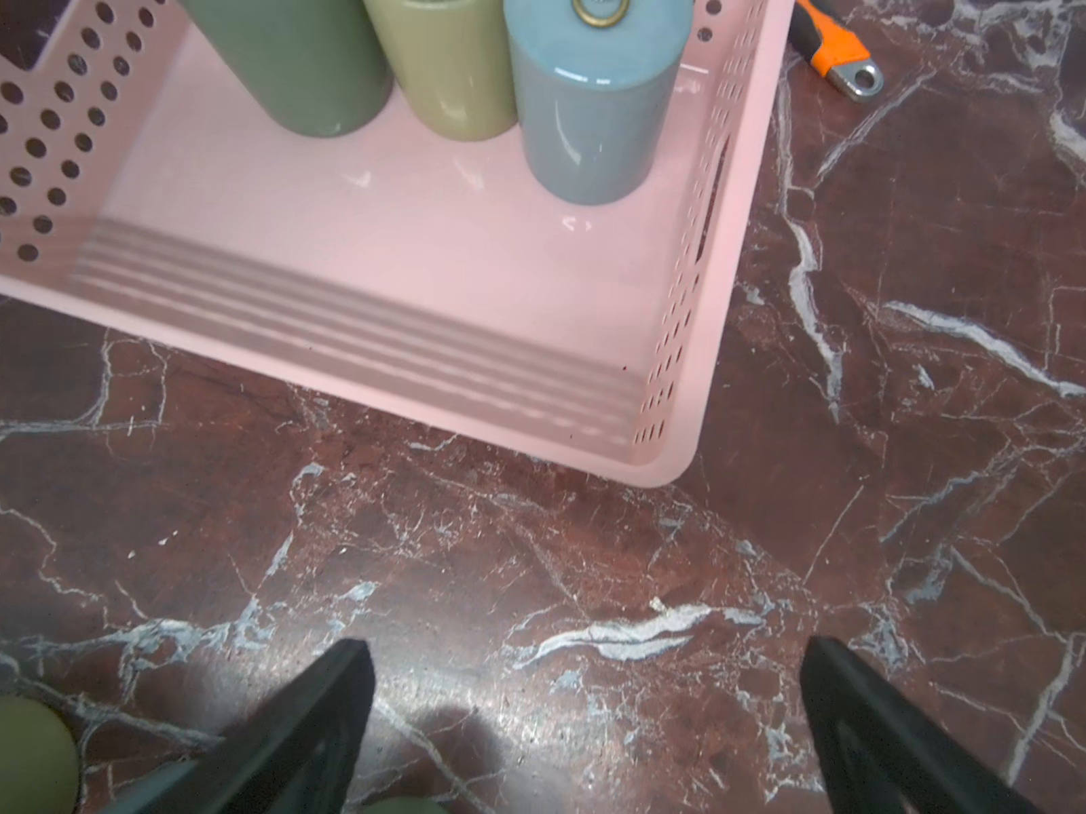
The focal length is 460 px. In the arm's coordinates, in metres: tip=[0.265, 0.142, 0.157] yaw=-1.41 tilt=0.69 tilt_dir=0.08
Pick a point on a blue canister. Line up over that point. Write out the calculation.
Blue canister: at (594, 52)
Going straight down, the gripper lands at: (568, 572)
Offset right in the picture ≈ 0.003 m
Offset up in the picture ≈ 0.195 m
Picture right, in the arm's axes = (cos(yaw), sin(yaw)) = (cos(-1.41), sin(-1.41)) = (0.160, -0.987)
Picture up, in the arm's axes = (-sin(yaw), cos(yaw)) = (0.987, 0.160)
Move = offset right * picture right + offset up * picture up = 0.003 * (0.160, -0.987) + 0.195 * (0.987, 0.160) = (0.193, 0.028) m
Target = tip + move = (0.265, 0.142) + (0.193, 0.028) = (0.458, 0.170) m
Distance to move = sqrt(0.193^2 + 0.028^2) = 0.195 m
Lined up before the move (within 0.02 m)? 0.195 >= 0.02, so no
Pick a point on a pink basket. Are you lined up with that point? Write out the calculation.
Pink basket: at (372, 264)
Going straight down, the gripper lands at: (568, 572)
Offset right in the picture ≈ -0.113 m
Offset up in the picture ≈ 0.154 m
Picture right, in the arm's axes = (cos(yaw), sin(yaw)) = (cos(-1.41), sin(-1.41)) = (0.160, -0.987)
Picture up, in the arm's axes = (-sin(yaw), cos(yaw)) = (0.987, 0.160)
Move = offset right * picture right + offset up * picture up = -0.113 * (0.160, -0.987) + 0.154 * (0.987, 0.160) = (0.134, 0.136) m
Target = tip + move = (0.265, 0.142) + (0.134, 0.136) = (0.399, 0.278) m
Distance to move = sqrt(0.134^2 + 0.136^2) = 0.191 m
Lined up (within 0.02 m)? 0.191 >= 0.02, so no
